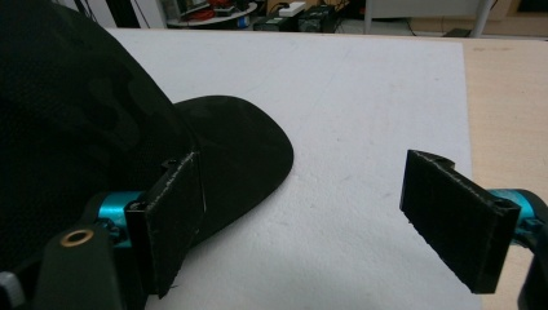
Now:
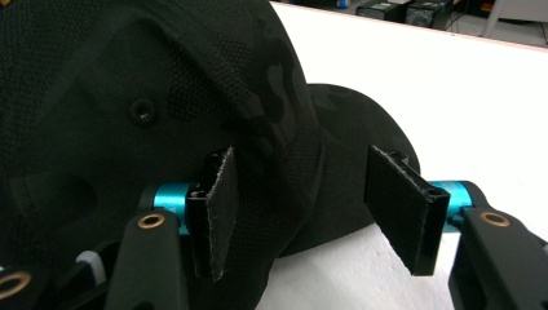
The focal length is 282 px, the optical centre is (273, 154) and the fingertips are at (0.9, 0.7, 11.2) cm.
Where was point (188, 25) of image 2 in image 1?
out of view
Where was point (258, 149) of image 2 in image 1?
[93, 158]
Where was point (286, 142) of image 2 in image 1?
[127, 147]
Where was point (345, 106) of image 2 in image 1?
[220, 112]
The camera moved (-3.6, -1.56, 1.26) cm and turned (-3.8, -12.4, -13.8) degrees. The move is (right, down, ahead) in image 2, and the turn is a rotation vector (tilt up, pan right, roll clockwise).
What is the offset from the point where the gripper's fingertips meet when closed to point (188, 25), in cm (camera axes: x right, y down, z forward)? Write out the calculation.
Same point in image 1: out of view, so can't triangulate
Depth ≈ 10.6 cm
Right of the camera = (x - centre x) · depth / focal length = (188 - 273) · 10.6 / 282 = -3.2 cm
Down from the camera = (y - centre y) · depth / focal length = (25 - 154) · 10.6 / 282 = -4.8 cm
Offset = (right, down, depth) - fingertips = (-3.2, -4.8, 10.6) - (0.9, 0.7, 11.2) = (-4.1, -5.5, -0.6) cm
If I closed now, would that point be between the fingertips? no
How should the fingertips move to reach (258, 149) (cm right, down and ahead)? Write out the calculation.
Same point in image 1: (93, 158)
Lens distortion: small
With the camera's turn undone = (93, 158) rotated by (3.8, 12.4, 13.8) degrees = (174, 108)
Parallax in x = 174 - 258 = -84 px
Pixels from centre = 174 - 273 = -99 px
Depth = (focal length · move right - pixels from centre · move ahead) / parallax = (282 · (-3.6) - (-99) · 1.26) / (-84) = (-1015.2 - (-124.74)) / (-84) = -890.46 / (-84) = 10.6 cm
Right of the camera = (x - centre x) · depth / focal length = (258 - 273) · 10.6 / 282 = -0.6 cm
Down from the camera = (y - centre y) · depth / focal length = (149 - 154) · 10.6 / 282 = -0.2 cm
Offset = (right, down, depth) - fingertips = (-0.6, -0.2, 10.6) - (0.9, 0.7, 11.2) = (-1.5, -0.9, -0.6) cm
If I closed now, would that point be between the fingertips? yes
